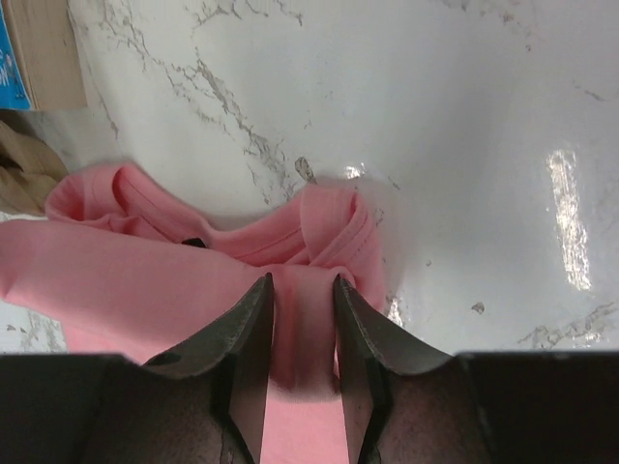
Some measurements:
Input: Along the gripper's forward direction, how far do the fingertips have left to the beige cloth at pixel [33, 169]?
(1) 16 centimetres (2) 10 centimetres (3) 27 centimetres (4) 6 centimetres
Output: 2
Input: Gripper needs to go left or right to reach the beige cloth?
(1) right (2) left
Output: 2
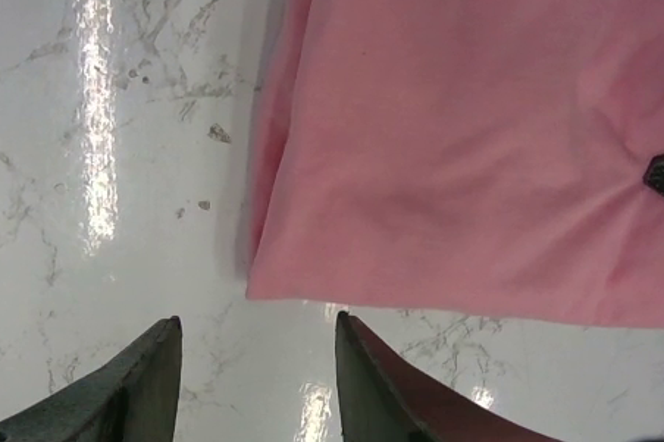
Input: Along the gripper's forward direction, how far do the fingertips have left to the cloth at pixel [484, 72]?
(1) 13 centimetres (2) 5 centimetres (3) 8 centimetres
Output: 1
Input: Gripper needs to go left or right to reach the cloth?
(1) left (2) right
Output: 2
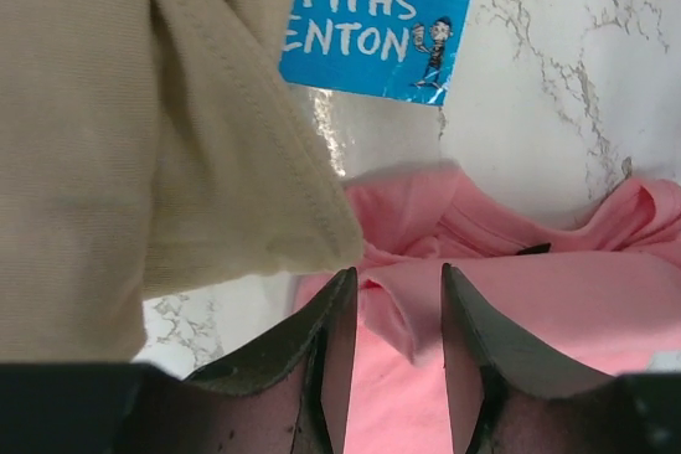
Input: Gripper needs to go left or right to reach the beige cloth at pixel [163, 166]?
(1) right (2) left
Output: 2
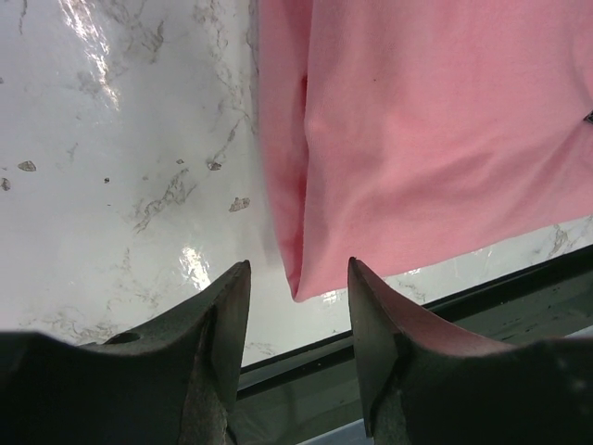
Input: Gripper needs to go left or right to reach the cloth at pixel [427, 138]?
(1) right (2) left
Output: 1
